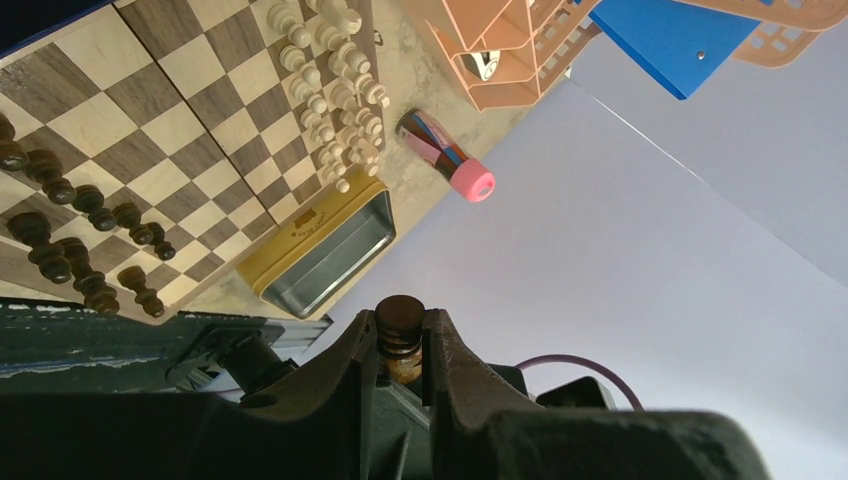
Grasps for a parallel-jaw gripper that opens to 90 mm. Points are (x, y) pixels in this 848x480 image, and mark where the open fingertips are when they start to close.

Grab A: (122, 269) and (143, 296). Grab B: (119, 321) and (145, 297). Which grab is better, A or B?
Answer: A

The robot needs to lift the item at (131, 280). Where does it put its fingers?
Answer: [[96, 284], [167, 281]]

